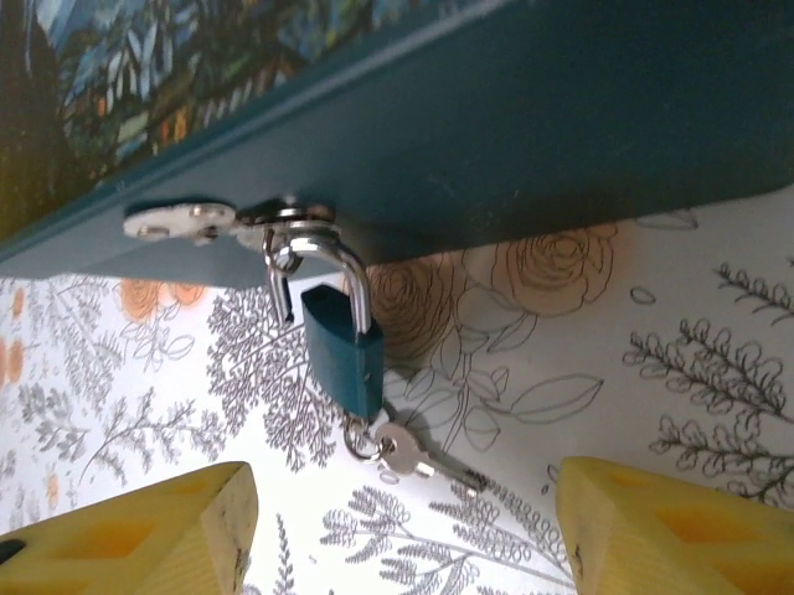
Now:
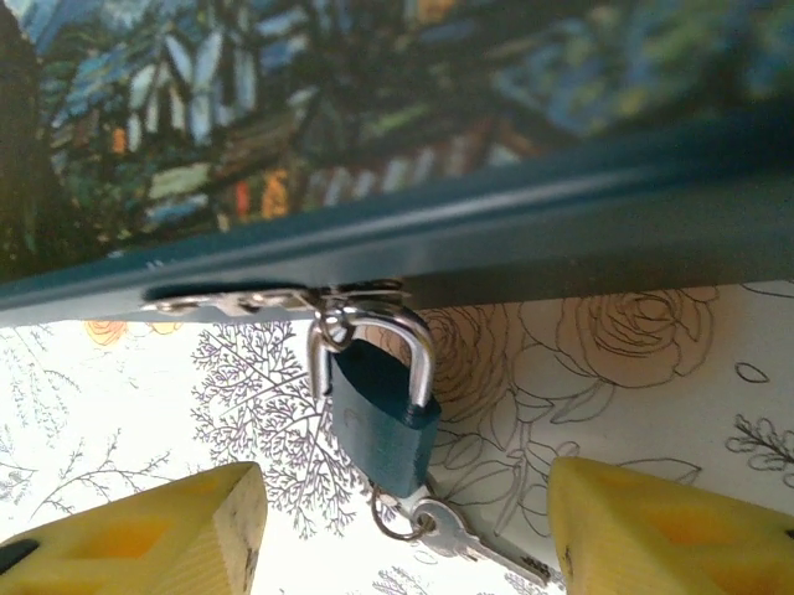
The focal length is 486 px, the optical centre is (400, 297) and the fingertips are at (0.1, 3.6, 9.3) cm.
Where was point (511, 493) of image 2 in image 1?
[456, 416]
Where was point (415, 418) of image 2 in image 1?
[360, 339]
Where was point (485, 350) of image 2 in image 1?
[436, 294]
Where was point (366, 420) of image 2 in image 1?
[325, 347]
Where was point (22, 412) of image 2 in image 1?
[77, 381]
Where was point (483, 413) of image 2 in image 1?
[434, 348]
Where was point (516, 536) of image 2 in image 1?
[459, 452]
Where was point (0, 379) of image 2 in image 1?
[60, 354]
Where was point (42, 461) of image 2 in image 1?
[92, 422]
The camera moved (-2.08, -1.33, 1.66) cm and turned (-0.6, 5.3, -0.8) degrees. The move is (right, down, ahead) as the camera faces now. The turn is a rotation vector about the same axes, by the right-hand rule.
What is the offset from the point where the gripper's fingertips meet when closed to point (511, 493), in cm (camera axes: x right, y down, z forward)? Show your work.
Same point in image 1: (456, 416)
Lens distortion: small
Without the rotation = (456, 416) rotated by (0.6, -5.3, 0.8) degrees = (409, 410)
Parallax in x = 409 - 511 = -102 px
Pixels from centre = 409 - 400 = 9 px
Depth = (focal length * move right - pixels from centre * move ahead) / parallax = (486 * (-2.08) - 9 * 1.66) / (-102) = (-1010.88 - 14.94) / (-102) = -1025.82 / (-102) = 10.1 cm
Right of the camera = (x - centre x) * depth / focal length = (511 - 400) * 10.1 / 486 = 2.3 cm
Down from the camera = (y - centre y) * depth / focal length = (493 - 297) * 10.1 / 486 = 4.1 cm
From the fingertips = (right, down, depth) - fingertips = (2.3, 4.1, 10.1) - (0.1, 3.6, 9.3) = (2.2, 0.5, 0.8) cm
If I closed now, would that point be between the fingertips? maybe
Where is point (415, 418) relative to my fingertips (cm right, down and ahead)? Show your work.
Same point in image 1: (360, 339)
Lens distortion: small
Without the rotation = (360, 339) rotated by (0.6, -5.3, 0.8) degrees = (314, 333)
Parallax in x = 314 - 415 = -101 px
Pixels from centre = 314 - 400 = -86 px
Depth = (focal length * move right - pixels from centre * move ahead) / parallax = (486 * (-2.08) - (-86) * 1.66) / (-101) = (-1010.88 - (-142.76)) / (-101) = -868.12 / (-101) = 8.6 cm
Right of the camera = (x - centre x) * depth / focal length = (415 - 400) * 8.6 / 486 = 0.3 cm
Down from the camera = (y - centre y) * depth / focal length = (418 - 297) * 8.6 / 486 = 2.1 cm
From the fingertips = (right, down, depth) - fingertips = (0.3, 2.1, 8.6) - (0.1, 3.6, 9.3) = (0.2, -1.5, -0.7) cm
If I closed now, would that point be between the fingertips? maybe
